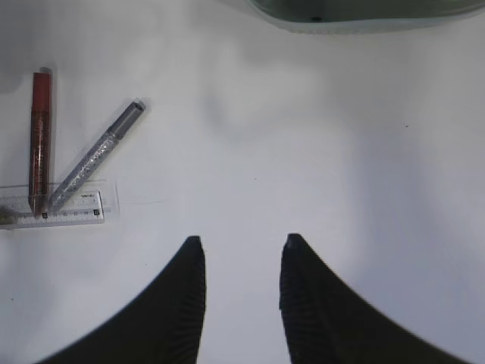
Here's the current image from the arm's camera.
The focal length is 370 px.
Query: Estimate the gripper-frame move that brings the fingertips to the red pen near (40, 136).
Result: left by 171 millimetres; down by 38 millimetres; forward by 214 millimetres
